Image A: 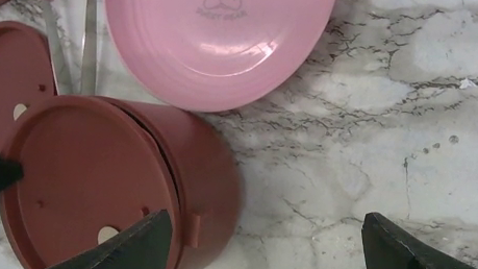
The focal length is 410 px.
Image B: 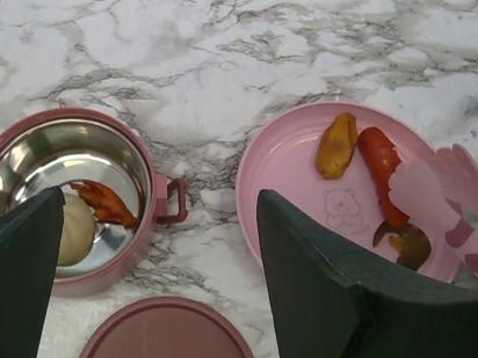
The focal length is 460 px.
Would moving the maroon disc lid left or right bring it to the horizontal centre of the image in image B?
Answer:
right
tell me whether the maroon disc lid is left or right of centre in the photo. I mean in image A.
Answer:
left
